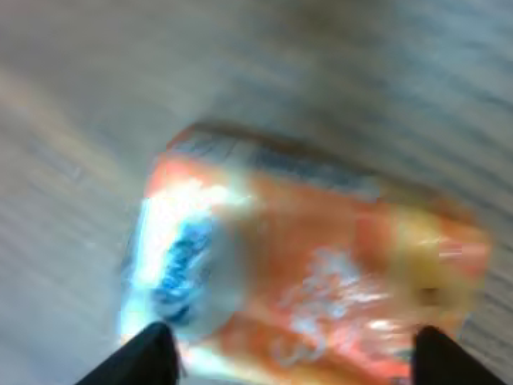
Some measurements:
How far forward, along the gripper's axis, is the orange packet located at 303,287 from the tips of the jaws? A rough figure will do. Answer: 1 centimetre
